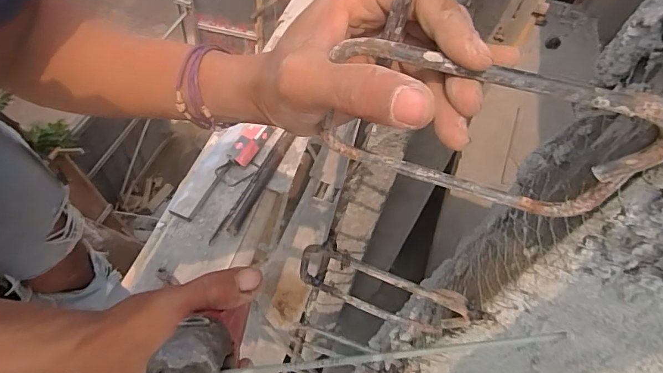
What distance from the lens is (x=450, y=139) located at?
194 mm

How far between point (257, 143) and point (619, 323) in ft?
4.10

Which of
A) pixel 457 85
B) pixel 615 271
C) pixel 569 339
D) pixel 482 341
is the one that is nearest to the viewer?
pixel 457 85

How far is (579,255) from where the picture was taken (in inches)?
10.93

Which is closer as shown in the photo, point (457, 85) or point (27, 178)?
point (457, 85)

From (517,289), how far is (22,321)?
0.33 meters

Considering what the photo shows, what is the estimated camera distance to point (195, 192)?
4.491 ft

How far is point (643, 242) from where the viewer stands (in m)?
0.25

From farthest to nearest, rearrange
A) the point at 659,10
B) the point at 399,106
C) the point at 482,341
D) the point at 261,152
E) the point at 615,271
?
1. the point at 261,152
2. the point at 482,341
3. the point at 615,271
4. the point at 659,10
5. the point at 399,106

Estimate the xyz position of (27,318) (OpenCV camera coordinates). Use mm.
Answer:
(-193, 82, 268)

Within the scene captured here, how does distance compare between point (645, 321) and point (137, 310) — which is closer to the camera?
point (137, 310)

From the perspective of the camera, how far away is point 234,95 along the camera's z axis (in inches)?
9.46

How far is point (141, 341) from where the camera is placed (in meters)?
0.24

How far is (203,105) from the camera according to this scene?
257 millimetres

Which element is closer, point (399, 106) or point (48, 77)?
point (399, 106)

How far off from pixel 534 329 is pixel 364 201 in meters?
0.58

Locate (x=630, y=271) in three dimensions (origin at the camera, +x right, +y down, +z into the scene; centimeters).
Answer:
(16.8, 4.6, 27.4)

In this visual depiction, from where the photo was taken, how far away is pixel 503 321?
374mm

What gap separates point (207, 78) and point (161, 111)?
50 mm

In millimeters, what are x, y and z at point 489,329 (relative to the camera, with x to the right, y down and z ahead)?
(129, 117, 398)

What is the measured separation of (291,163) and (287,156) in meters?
0.04

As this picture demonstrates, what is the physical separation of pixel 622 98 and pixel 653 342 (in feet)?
0.63

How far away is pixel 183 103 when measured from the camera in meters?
0.26
